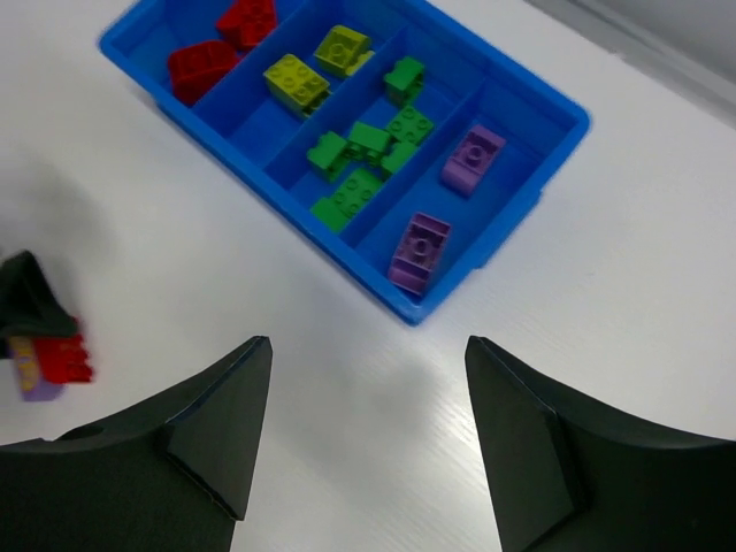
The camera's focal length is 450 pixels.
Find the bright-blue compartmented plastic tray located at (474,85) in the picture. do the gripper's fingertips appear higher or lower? Lower.
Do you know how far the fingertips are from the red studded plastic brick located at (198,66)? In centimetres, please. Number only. 36.1
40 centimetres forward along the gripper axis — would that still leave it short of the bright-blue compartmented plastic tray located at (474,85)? No.
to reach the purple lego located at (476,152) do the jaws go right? Yes.
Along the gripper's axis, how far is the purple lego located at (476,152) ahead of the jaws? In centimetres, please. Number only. 25.4
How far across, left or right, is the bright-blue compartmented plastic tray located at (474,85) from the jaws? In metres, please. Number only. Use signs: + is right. 0.087
